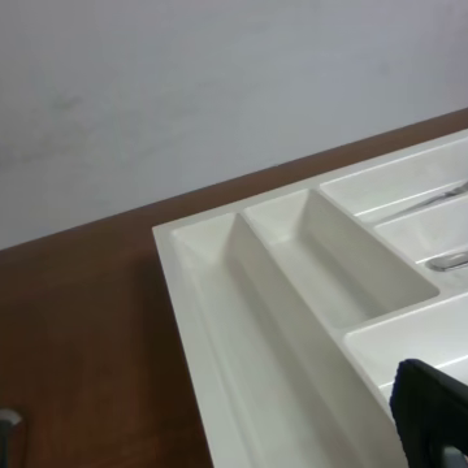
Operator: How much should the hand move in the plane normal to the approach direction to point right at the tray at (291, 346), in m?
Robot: The gripper should go 0.073m to the right and 0.146m down.
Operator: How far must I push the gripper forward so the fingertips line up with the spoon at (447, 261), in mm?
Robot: Still 250mm.
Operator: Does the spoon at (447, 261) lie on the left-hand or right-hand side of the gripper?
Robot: Confirmed: right.
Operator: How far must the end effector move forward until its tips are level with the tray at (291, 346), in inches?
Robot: The tray at (291, 346): 7.1in.
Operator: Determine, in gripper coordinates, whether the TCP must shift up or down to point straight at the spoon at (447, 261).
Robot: Shift down.
